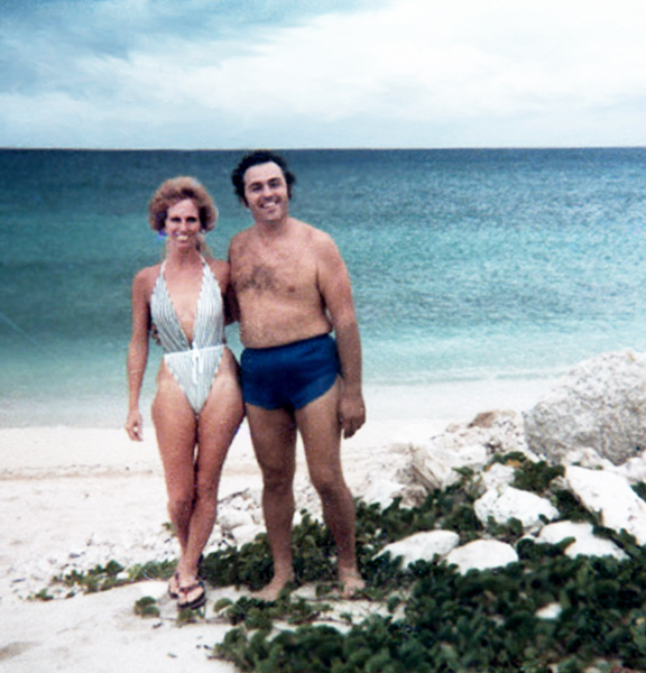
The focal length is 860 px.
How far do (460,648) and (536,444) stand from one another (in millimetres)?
2537

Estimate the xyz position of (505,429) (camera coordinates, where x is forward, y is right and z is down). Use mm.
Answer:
(7762, 1639, 832)

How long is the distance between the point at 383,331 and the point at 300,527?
36.6ft

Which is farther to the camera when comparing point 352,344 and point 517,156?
point 517,156

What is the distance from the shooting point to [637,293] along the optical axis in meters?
19.9

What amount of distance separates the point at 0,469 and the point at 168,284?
5.33 m

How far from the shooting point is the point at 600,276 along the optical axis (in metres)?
22.0

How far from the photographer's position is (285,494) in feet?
15.5

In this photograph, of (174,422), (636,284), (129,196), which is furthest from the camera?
(129,196)

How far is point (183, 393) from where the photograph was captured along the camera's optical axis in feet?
14.9

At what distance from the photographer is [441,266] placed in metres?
23.4

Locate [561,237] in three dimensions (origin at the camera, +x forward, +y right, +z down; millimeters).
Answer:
(28438, 7855, -3271)

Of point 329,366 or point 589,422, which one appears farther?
point 589,422

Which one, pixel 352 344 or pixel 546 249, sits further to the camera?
pixel 546 249

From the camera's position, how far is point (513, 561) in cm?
448

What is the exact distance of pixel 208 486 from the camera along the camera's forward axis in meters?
4.64

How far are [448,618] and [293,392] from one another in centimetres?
133

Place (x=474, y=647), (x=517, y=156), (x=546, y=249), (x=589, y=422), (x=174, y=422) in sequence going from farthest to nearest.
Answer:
(x=517, y=156) → (x=546, y=249) → (x=589, y=422) → (x=174, y=422) → (x=474, y=647)

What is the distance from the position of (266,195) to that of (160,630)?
2300mm

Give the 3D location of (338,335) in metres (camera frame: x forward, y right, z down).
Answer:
(4.45, 0.08, 0.00)

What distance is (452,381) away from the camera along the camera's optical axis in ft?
42.3

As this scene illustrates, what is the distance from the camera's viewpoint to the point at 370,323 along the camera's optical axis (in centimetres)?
1714

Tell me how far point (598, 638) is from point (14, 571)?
428cm
